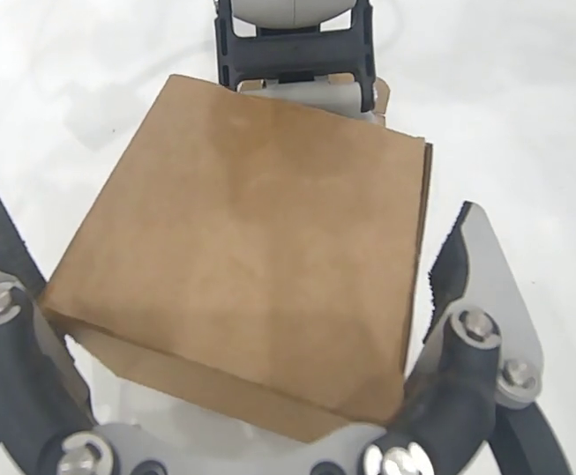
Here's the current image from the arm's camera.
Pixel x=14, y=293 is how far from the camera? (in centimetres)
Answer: 8.1
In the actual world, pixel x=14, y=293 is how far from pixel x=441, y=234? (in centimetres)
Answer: 17.7
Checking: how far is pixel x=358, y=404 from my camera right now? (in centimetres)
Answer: 9.4
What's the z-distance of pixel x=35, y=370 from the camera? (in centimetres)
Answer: 7.2
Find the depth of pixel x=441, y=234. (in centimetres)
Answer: 20.4
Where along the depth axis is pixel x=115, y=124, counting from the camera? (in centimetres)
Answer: 21.3
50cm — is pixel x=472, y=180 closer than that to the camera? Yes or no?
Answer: Yes
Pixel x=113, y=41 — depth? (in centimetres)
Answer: 23.8
